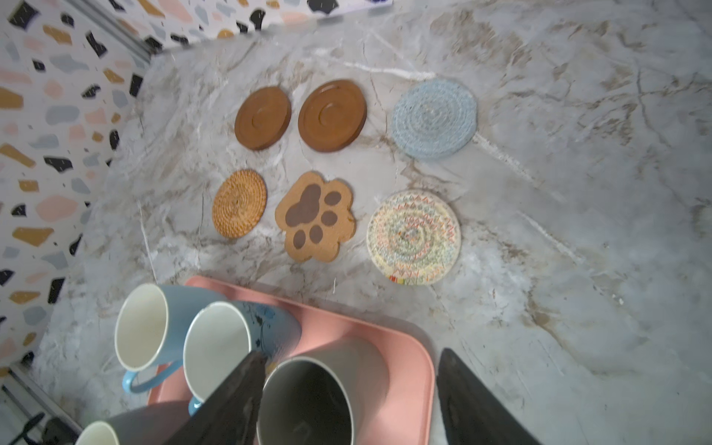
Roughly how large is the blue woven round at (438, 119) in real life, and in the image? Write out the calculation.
Physical size ~ 10.1 cm
Edges: (392, 119), (475, 119)
Apparent size = 475 - 392 = 83 px
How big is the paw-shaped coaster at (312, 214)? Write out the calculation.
Physical size ~ 11.7 cm
Edges: (289, 254), (343, 183)
Apparent size = sqrt((343 - 289)**2 + (254 - 183)**2) = 89 px
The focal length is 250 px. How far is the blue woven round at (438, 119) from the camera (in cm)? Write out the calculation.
Depth = focal length * physical size / apparent size = 250 * 10.1 / 83 = 30.4 cm
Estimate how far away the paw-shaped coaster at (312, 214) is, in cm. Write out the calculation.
Depth = focal length * physical size / apparent size = 250 * 11.7 / 89 = 32.9 cm
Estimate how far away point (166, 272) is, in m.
0.43
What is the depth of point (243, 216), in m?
0.39
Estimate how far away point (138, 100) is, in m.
0.59
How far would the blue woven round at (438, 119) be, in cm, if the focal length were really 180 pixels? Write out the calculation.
Depth = focal length * physical size / apparent size = 180 * 10.1 / 83 = 21.9 cm
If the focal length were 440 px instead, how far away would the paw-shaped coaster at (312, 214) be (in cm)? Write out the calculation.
Depth = focal length * physical size / apparent size = 440 * 11.7 / 89 = 57.8 cm
